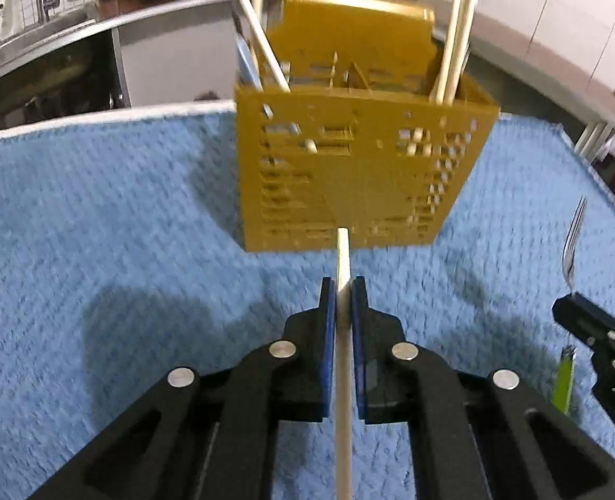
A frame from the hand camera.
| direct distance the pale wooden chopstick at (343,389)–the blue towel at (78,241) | 23.7 centimetres. |
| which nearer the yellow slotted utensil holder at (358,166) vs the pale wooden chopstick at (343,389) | The pale wooden chopstick. |
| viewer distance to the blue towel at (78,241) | 22.4 centimetres. |
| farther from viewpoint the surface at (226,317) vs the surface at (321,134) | The surface at (226,317). |
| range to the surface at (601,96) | 64.8 centimetres. |
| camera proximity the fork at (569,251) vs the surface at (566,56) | The fork at (569,251). |
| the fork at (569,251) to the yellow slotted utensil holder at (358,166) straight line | 14.5 centimetres. |
